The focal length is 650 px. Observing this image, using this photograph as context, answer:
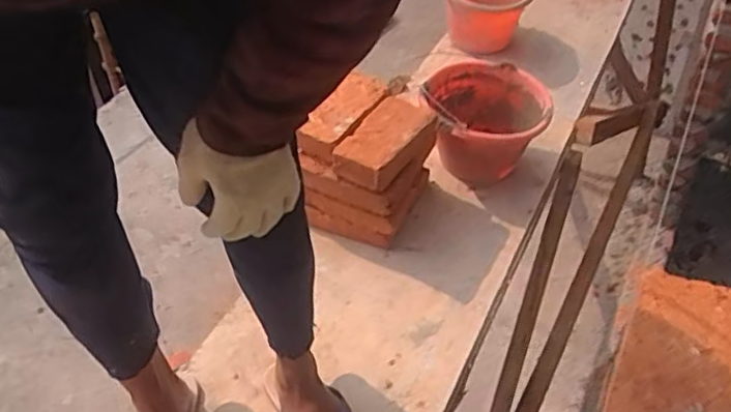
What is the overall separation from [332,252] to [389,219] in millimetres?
122

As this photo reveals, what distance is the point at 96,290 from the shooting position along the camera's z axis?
726 mm

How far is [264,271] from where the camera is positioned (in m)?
0.75

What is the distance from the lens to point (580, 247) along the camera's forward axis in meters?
2.71

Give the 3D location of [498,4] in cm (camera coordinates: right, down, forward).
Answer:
(32.7, -49.4, 159.2)

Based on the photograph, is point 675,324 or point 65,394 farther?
point 65,394

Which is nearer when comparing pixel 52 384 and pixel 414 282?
pixel 414 282

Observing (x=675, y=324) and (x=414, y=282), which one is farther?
(x=414, y=282)

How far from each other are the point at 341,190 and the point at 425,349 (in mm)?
305

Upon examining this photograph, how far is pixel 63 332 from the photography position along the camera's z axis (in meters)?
2.56

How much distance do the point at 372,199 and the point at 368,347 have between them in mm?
248

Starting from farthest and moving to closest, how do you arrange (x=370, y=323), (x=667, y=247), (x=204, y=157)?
1. (x=667, y=247)
2. (x=370, y=323)
3. (x=204, y=157)

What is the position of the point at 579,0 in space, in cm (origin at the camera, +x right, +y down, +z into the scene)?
(59.5, -57.2, 180.7)

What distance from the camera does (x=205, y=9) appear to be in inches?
20.60

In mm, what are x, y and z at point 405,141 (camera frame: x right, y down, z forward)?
(67, -109, 1090)

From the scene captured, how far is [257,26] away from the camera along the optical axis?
50.1cm

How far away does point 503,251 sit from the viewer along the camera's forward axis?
1197 mm

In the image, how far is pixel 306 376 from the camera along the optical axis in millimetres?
939

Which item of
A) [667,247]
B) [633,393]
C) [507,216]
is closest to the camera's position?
[633,393]

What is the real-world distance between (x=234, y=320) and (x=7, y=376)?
1830mm

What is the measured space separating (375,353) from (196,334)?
6.036 feet

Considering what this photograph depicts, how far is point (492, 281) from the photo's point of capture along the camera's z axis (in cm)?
113.3

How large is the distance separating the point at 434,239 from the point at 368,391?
352mm
